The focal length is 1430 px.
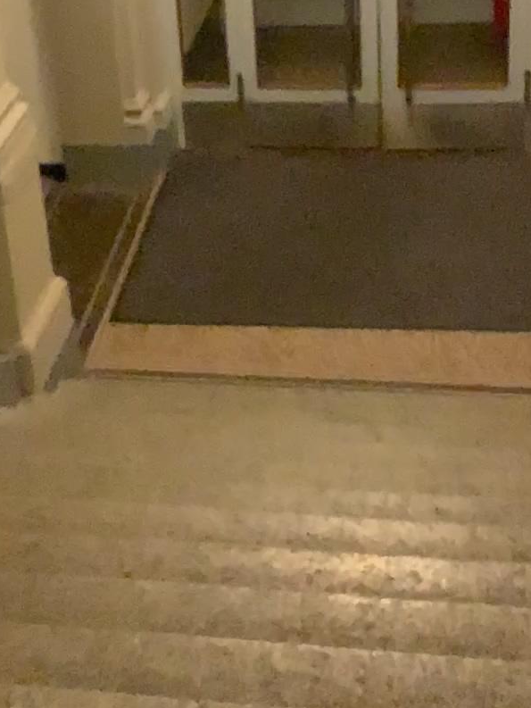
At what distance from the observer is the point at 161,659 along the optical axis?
10.1 ft

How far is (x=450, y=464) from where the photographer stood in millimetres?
4823

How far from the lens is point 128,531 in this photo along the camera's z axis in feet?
13.1

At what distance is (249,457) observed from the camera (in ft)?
16.0
